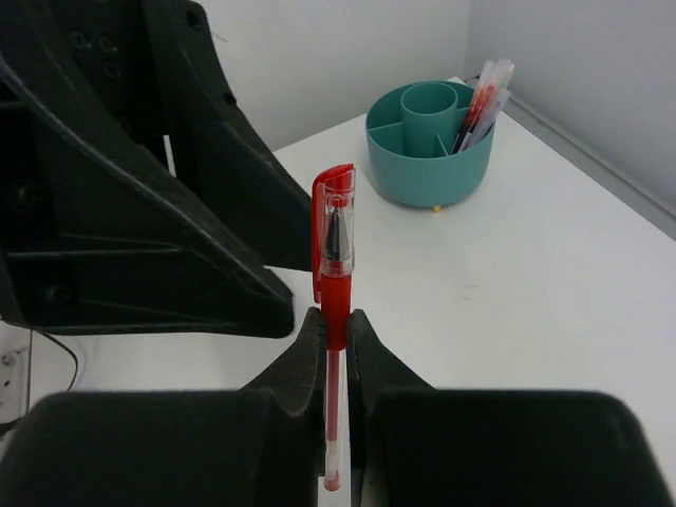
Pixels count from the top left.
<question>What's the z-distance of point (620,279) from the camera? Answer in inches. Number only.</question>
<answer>16.6</answer>
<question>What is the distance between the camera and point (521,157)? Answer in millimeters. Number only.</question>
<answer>547</answer>
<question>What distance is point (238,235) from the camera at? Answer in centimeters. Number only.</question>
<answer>16.3</answer>
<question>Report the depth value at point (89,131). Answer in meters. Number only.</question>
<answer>0.104</answer>
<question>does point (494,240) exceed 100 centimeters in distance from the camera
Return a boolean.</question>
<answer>False</answer>
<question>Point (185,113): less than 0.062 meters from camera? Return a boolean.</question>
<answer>False</answer>
